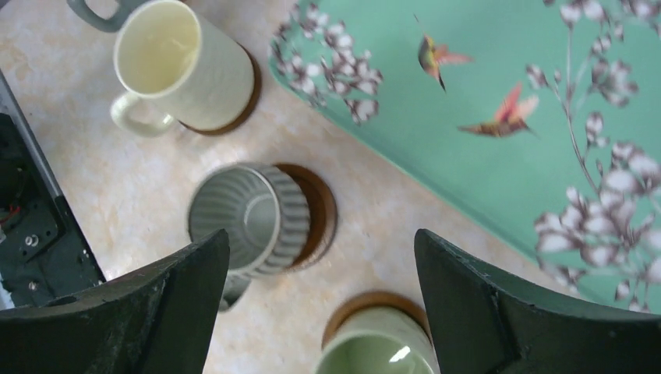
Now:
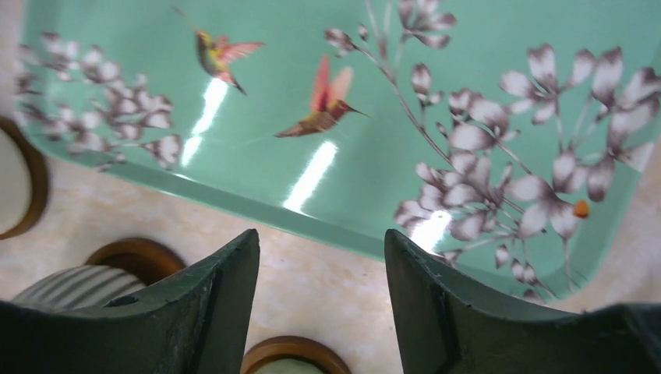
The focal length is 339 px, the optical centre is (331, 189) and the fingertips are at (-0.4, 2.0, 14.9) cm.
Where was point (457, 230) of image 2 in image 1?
[587, 253]
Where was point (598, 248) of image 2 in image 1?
out of view
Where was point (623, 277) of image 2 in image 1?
out of view
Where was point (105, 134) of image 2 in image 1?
[319, 83]
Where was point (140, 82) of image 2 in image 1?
[365, 56]
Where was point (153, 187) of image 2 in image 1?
[349, 131]
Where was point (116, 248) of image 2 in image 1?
[288, 167]
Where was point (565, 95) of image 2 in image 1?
out of view
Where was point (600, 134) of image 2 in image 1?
out of view
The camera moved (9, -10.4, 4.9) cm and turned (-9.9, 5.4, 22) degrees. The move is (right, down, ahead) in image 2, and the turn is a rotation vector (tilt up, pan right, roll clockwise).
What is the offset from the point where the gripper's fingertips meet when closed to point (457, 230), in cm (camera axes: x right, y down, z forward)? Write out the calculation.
Same point in image 1: (587, 253)
Lens distortion: small
Corrected for the turn = (587, 253) rotated by (9.9, -5.4, -22) degrees = (536, 104)
Shift in y = 104 - 230 = -126 px
Pixels from centre = 104 - 189 = -85 px
Depth = (focal length * move down - pixels from centre * move ahead) / shift = (339 * (-10.4) - (-85) * 4.9) / (-126) = (-3525.6 - (-416.5)) / (-126) = -3109.1 / (-126) = 24.7 cm
Right of the camera = (x - centre x) * depth / focal length = (457 - 331) * 24.7 / 339 = 9.2 cm
Down from the camera = (y - centre y) * depth / focal length = (230 - 189) * 24.7 / 339 = 3.0 cm
From the fingertips = (right, down, depth) - fingertips = (9.2, 3.0, 24.7) - (-0.4, 2.0, 14.9) = (9.6, 1.0, 9.8) cm
Between the fingers? no
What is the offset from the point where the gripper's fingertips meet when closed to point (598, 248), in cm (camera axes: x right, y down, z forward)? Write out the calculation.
Same point in image 1: out of view, so can't triangulate
Depth ≈ 22.5 cm
Right of the camera ≈ 18.0 cm
Down from the camera ≈ 4.0 cm
From the fingertips = (right, down, depth) - fingertips = (18.0, 4.0, 22.5) - (-0.4, 2.0, 14.9) = (18.4, 2.0, 7.6) cm
Between the fingers? no
